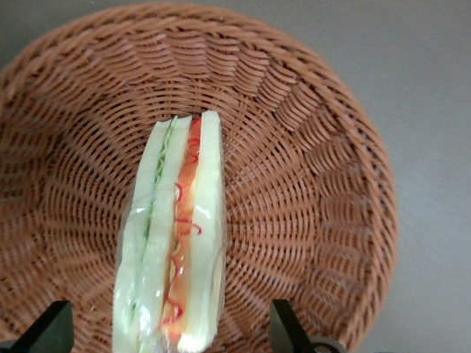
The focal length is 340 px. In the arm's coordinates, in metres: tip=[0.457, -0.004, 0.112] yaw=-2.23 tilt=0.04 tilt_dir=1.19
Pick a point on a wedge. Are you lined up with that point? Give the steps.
Wedge: at (170, 243)
Spot straight below the gripper: (191, 298)
Gap right in the picture ≈ -0.012 m
Gap up in the picture ≈ 0.024 m
Picture right, in the arm's axes = (cos(yaw), sin(yaw)) = (cos(-2.23), sin(-2.23)) = (-0.612, -0.790)
Picture up, in the arm's axes = (-sin(yaw), cos(yaw)) = (0.790, -0.612)
Move = gap right × picture right + gap up × picture up = -0.012 × (-0.612, -0.790) + 0.024 × (0.790, -0.612) = (0.026, -0.005) m
New position = tip + move = (0.457, -0.004) + (0.026, -0.005) = (0.483, -0.009) m
Length of the move = √(0.026² + (-0.005)²) = 0.026 m
Lined up (within 0.02 m)? 0.026 ≥ 0.02, so no
